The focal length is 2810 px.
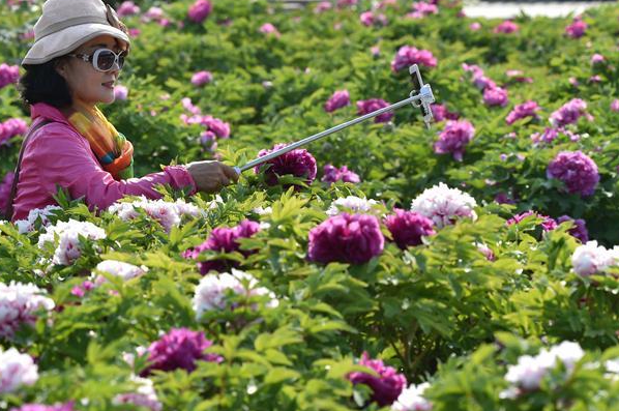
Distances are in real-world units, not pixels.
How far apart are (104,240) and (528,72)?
1062 centimetres

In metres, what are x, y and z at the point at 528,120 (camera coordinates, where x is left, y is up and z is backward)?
(-1.08, 0.42, -13.86)

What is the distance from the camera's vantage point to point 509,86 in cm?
1723

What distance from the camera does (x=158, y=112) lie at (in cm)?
1418

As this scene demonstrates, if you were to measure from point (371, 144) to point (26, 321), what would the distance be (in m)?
7.27

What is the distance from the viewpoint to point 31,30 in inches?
763

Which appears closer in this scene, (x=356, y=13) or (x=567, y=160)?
(x=567, y=160)

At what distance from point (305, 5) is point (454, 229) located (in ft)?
73.5

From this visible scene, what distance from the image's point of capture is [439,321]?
684cm

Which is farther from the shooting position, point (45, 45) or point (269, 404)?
point (45, 45)

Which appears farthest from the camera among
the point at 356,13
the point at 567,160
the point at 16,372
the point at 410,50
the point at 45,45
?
the point at 356,13

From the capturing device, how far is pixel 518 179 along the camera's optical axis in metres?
12.1

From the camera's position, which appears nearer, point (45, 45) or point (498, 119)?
point (45, 45)

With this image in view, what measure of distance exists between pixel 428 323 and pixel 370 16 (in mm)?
14368

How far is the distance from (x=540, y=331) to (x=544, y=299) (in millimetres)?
81

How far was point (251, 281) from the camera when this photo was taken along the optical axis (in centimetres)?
640

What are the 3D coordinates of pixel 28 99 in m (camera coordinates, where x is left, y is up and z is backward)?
(1.01, 0.38, -10.11)

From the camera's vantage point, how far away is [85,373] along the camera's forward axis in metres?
5.68

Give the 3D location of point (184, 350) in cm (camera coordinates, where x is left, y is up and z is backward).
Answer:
(27, -31, -602)

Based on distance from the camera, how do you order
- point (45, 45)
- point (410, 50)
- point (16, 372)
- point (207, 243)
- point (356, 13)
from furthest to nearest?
point (356, 13), point (410, 50), point (45, 45), point (207, 243), point (16, 372)

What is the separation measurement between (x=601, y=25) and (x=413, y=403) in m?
14.4

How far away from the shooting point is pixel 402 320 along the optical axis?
679 centimetres

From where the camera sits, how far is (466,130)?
1297 cm
